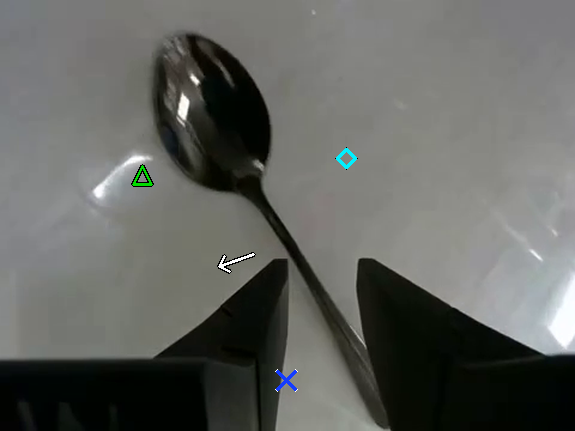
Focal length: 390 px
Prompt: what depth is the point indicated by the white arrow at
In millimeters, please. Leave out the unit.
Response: 147

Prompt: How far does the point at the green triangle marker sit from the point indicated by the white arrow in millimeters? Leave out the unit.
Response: 43

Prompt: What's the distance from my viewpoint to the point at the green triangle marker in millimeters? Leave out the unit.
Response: 138

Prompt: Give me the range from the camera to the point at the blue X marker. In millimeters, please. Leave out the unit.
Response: 156

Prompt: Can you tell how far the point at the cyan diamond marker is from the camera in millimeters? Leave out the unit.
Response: 164

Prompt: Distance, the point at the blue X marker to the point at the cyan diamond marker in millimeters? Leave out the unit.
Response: 94

